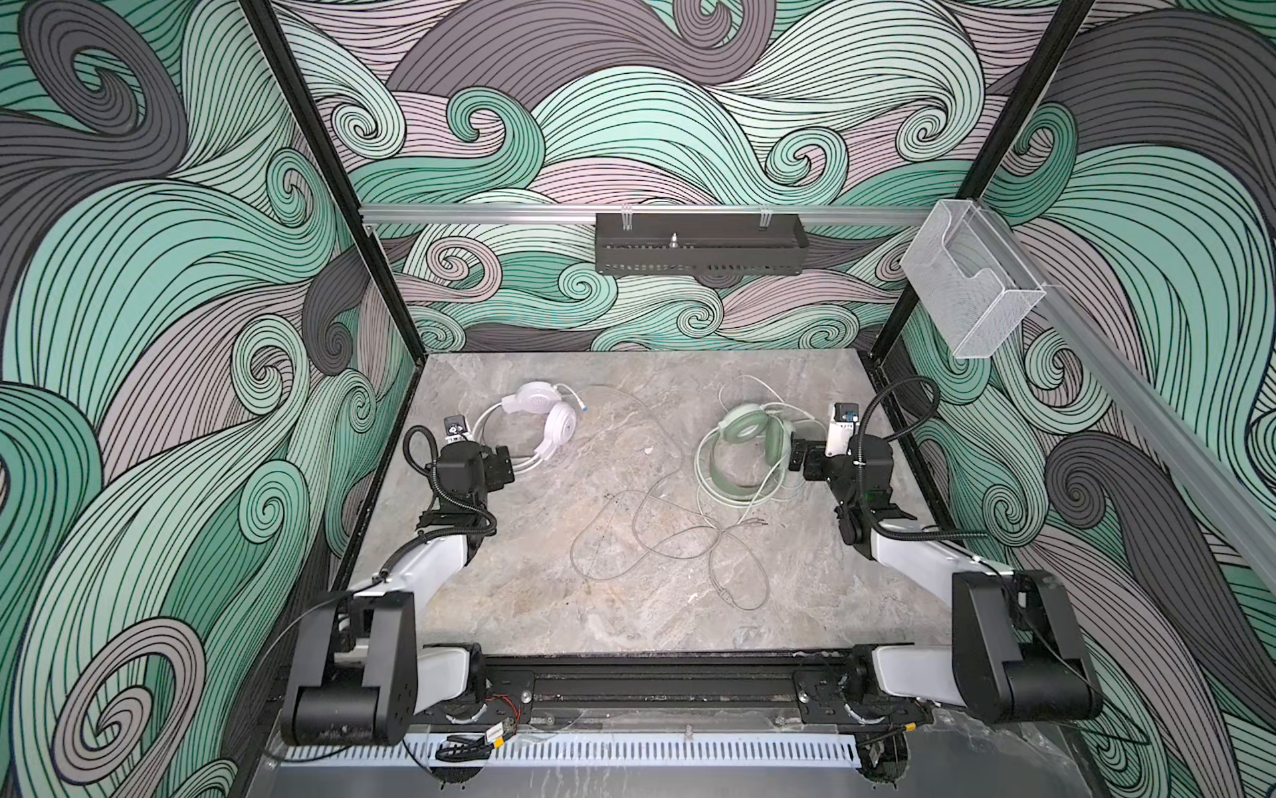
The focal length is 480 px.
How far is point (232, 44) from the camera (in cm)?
69.8
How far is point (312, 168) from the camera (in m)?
0.875
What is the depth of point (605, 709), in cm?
73.9
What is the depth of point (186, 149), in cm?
62.1
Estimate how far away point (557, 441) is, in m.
1.014
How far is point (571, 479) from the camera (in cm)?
101.1
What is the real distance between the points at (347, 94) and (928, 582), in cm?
113.0
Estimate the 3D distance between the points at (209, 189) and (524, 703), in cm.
85.8
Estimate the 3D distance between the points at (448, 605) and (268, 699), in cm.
28.2
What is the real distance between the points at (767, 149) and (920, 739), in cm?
100.6
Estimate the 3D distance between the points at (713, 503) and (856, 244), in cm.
64.8
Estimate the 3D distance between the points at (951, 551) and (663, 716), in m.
0.483
